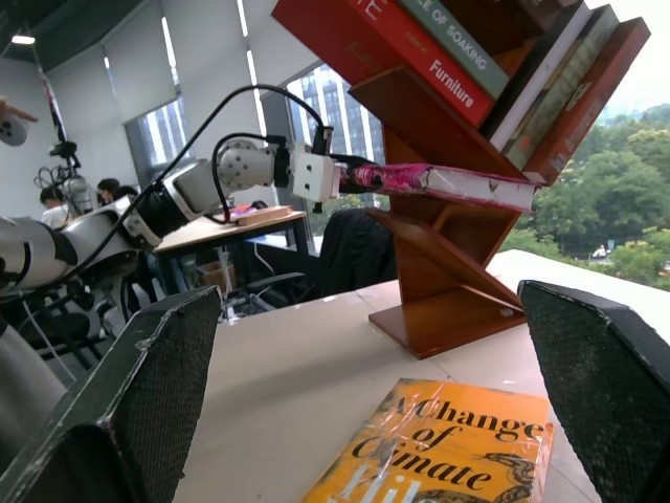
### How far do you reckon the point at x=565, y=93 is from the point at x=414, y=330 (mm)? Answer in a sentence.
As the crow flies, the point at x=565, y=93 to the point at x=414, y=330 is 320 millimeters.

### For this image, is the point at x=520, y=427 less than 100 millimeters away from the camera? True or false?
False

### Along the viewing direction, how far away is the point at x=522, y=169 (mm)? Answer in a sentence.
The point at x=522, y=169 lies at roughly 459 millimeters from the camera.

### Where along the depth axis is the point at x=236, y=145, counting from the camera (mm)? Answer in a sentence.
The point at x=236, y=145 sits 454 millimeters from the camera.

